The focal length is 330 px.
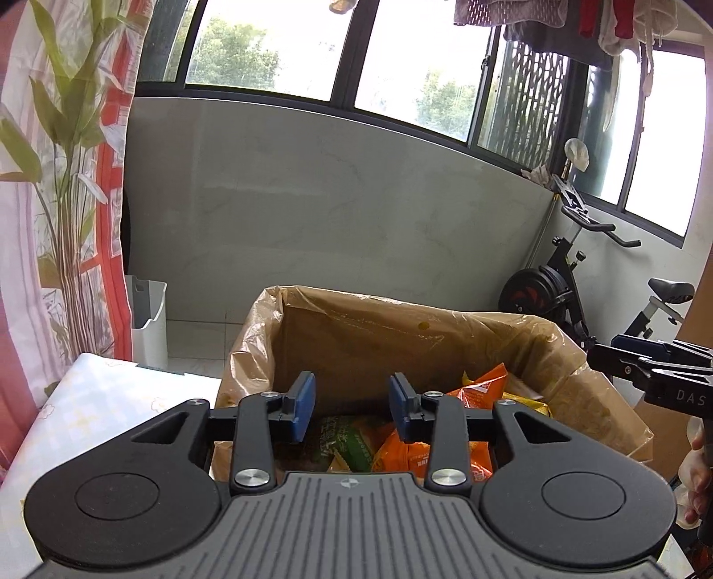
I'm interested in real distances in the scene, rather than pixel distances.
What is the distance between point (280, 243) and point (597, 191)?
72.74 inches

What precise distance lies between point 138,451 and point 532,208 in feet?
6.738

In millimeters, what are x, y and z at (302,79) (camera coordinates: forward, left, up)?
(1207, 207, 967)

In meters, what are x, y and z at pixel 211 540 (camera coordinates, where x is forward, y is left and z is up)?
(0.041, 0.023, -0.040)

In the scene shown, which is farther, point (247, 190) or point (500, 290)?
point (500, 290)

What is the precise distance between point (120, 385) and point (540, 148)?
2.366 m

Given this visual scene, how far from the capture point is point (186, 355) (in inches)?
48.56

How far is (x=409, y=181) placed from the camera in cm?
142.8

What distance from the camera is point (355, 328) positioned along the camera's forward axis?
29.5 centimetres

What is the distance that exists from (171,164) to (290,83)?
610 mm

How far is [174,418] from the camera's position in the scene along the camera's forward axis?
3.23 inches

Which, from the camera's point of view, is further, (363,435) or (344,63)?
(344,63)

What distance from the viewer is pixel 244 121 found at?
111.3 cm

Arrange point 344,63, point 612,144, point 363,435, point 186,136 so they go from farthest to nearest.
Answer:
point 612,144, point 344,63, point 186,136, point 363,435

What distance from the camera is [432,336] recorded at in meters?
0.306

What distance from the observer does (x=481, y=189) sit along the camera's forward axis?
155.2 cm

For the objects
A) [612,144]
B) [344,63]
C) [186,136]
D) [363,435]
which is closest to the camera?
[363,435]

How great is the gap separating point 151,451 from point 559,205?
2.125m

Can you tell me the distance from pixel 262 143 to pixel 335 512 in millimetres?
1346

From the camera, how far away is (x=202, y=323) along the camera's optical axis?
144.9 centimetres

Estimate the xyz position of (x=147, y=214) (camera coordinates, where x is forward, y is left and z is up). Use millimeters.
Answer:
(1147, 825, 356)

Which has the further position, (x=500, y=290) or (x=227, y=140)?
(x=500, y=290)

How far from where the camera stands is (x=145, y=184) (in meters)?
1.090
